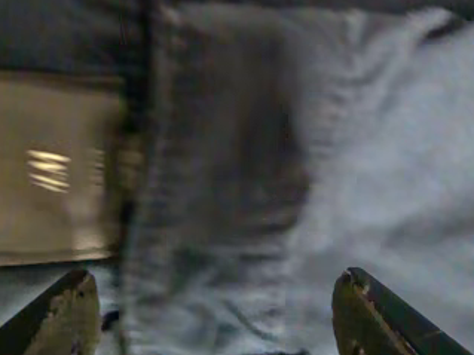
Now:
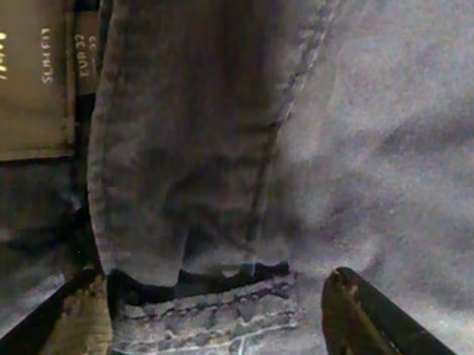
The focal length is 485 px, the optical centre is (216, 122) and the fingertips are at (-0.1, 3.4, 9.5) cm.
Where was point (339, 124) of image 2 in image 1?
[349, 221]
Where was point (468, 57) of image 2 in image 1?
[463, 160]
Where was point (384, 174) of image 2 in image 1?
[392, 265]
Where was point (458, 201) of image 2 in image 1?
[461, 290]
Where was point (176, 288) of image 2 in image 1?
out of view
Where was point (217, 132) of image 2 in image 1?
[240, 232]
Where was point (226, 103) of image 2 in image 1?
[247, 208]
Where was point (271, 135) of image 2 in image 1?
[288, 234]
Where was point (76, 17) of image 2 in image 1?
[124, 139]
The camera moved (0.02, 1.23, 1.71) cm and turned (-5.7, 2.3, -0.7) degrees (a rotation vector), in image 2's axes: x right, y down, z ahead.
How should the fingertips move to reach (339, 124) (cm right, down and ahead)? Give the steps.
In image 1: (349, 221)
Lens distortion: small
Without the rotation = (349, 221) rotated by (5.7, -2.3, 0.7) degrees = (326, 172)
Shift in y = 172 − 124 = 48 px
Pixels from centre = 172 − 122 = 50 px
Depth = (focal length × move down − pixels from centre × move ahead) ÷ shift = (485 × 1.23 − 50 × 1.71) ÷ 48 = (596.55 − 85.5) ÷ 48 = 511.05 ÷ 48 = 10.6 cm
Right of the camera = (x − centre x) × depth ÷ focal length = (339 − 216) × 10.6 ÷ 485 = 2.7 cm
Down from the camera = (y − centre y) × depth ÷ focal length = (124 − 122) × 10.6 ÷ 485 = 0.0 cm
From the fingertips = (right, down, depth) − fingertips = (2.7, 0.0, 10.6) − (-0.1, 3.4, 9.5) = (2.8, -3.4, 1.1) cm
If I closed now, would that point be between the fingertips? no
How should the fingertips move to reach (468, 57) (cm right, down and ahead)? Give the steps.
In image 1: (463, 160)
Lens distortion: small
Without the rotation = (463, 160) rotated by (5.7, -2.3, 0.7) degrees = (438, 114)
Shift in y = 114 − 57 = 57 px
Pixels from centre = 114 − 122 = -8 px
Depth = (focal length × move down − pixels from centre × move ahead) ÷ shift = (485 × 1.23 − (-8) × 1.71) ÷ 57 = (596.55 − (-13.68)) ÷ 57 = 610.23 ÷ 57 = 10.7 cm
Right of the camera = (x − centre x) × depth ÷ focal length = (468 − 216) × 10.7 ÷ 485 = 5.6 cm
Down from the camera = (y − centre y) × depth ÷ focal length = (57 − 122) × 10.7 ÷ 485 = -1.4 cm
From the fingertips = (right, down, depth) − fingertips = (5.6, -1.4, 10.7) − (-0.1, 3.4, 9.5) = (5.7, -4.8, 1.2) cm
If I closed now, would that point be between the fingertips? no
